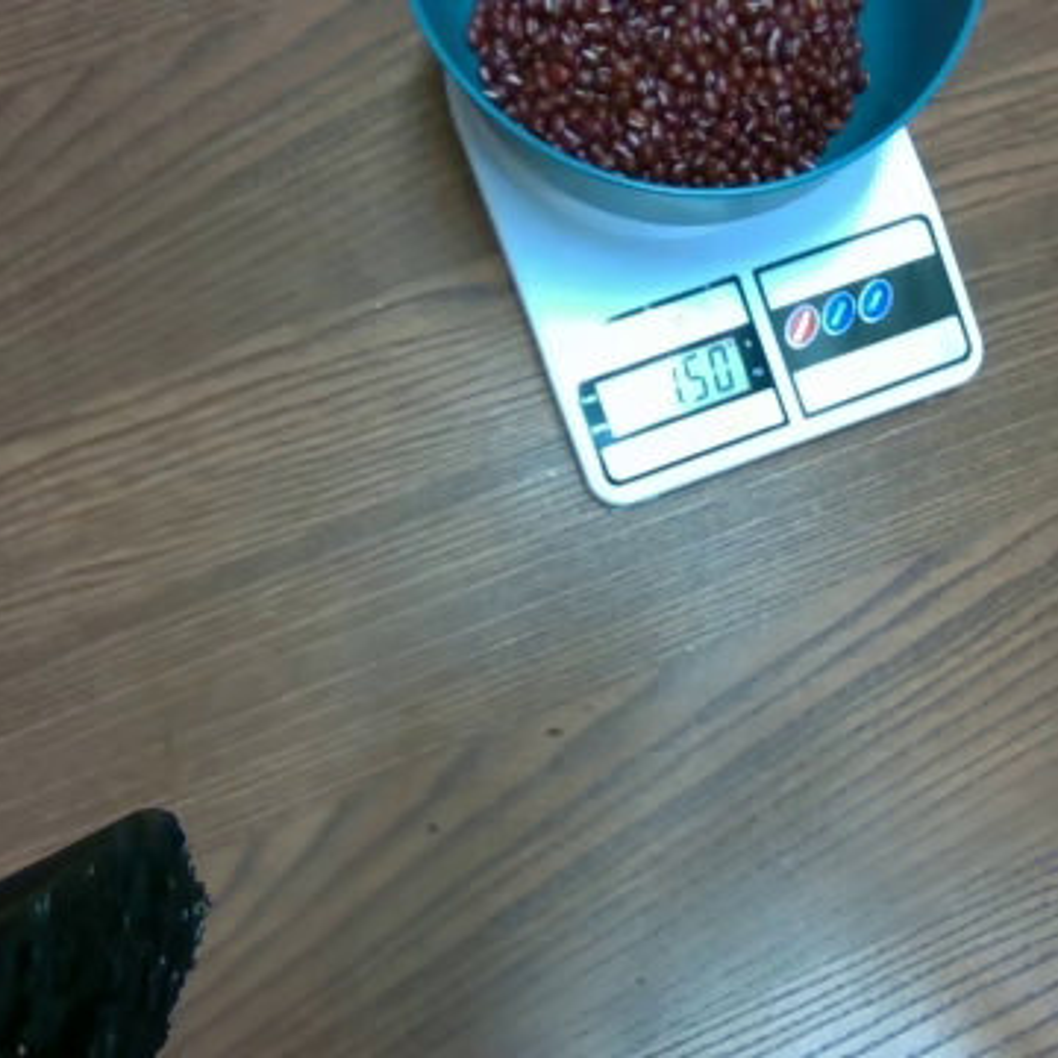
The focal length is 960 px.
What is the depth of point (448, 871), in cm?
33.1
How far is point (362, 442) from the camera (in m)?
0.342
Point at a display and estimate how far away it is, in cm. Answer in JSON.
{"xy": [695, 380], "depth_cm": 33.6}
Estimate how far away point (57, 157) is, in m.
0.343
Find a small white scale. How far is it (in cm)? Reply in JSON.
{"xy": [747, 333], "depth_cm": 33.8}
